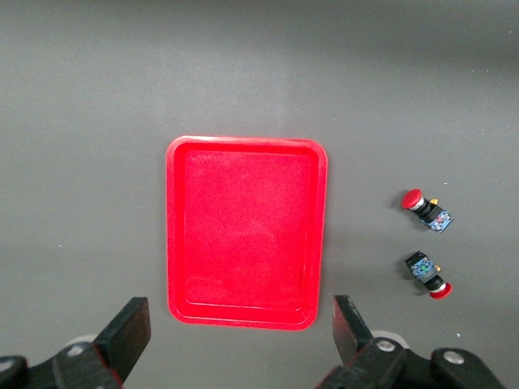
breadth of the red tray near (246, 196) ... 10.6 inches
distance camera to the red tray near (246, 196) ... 21.7 inches
